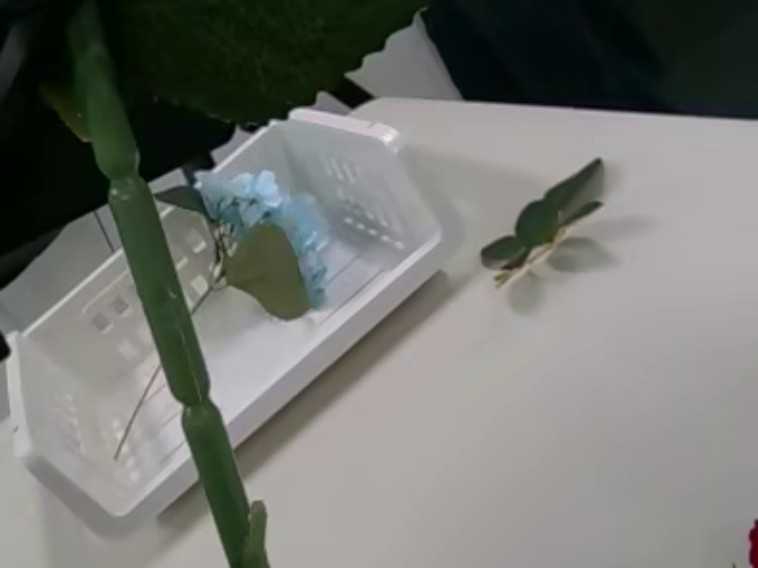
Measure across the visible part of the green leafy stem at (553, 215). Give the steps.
Physical size ~ 11.9 cm
Edge pixels: (495, 270), (603, 169)
Apparent size = sqrt((603 - 495)**2 + (270 - 169)**2) = 148 px
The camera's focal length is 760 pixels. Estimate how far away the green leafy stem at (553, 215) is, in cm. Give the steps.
Distance from the camera = focal length * physical size / apparent size = 760 * 11.9 / 148 = 61.1 cm
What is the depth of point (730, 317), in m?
0.417
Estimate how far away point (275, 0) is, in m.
0.074
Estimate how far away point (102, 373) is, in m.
0.771
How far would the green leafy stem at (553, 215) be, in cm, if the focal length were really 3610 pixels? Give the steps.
Distance from the camera = focal length * physical size / apparent size = 3610 * 11.9 / 148 = 290.3 cm
